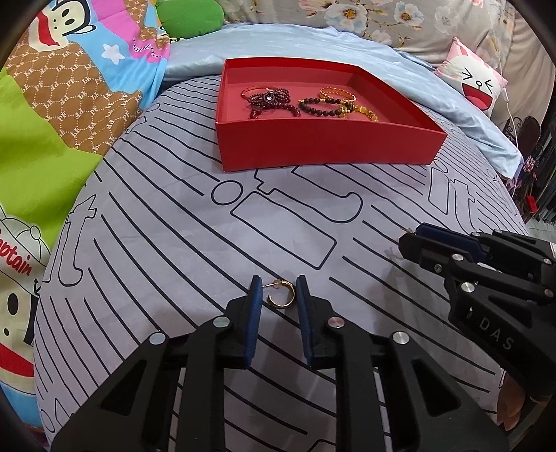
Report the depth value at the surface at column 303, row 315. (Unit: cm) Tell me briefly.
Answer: The depth of the surface at column 303, row 315 is 8.8 cm.
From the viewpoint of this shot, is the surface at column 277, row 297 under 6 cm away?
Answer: no
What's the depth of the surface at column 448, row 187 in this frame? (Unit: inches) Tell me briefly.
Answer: In camera coordinates, the surface at column 448, row 187 has a depth of 7.6 in.
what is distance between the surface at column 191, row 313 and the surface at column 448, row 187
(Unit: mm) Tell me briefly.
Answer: Straight-line distance, the surface at column 191, row 313 to the surface at column 448, row 187: 286 mm.
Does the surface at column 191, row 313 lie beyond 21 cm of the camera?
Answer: no
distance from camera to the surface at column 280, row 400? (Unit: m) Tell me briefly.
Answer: The distance from the camera to the surface at column 280, row 400 is 0.090 m.
